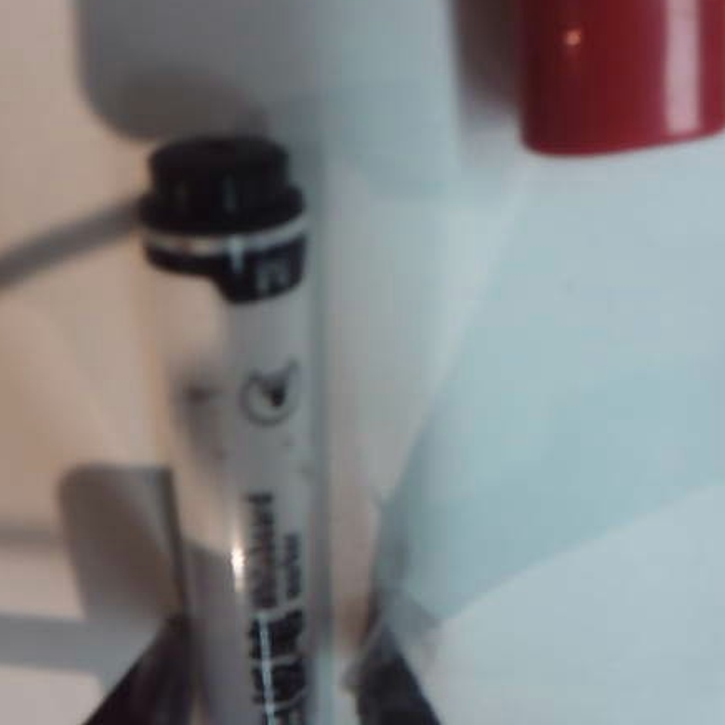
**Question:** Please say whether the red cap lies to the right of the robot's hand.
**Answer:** yep

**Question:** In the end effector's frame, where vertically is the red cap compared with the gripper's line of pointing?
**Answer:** up 7.1 cm

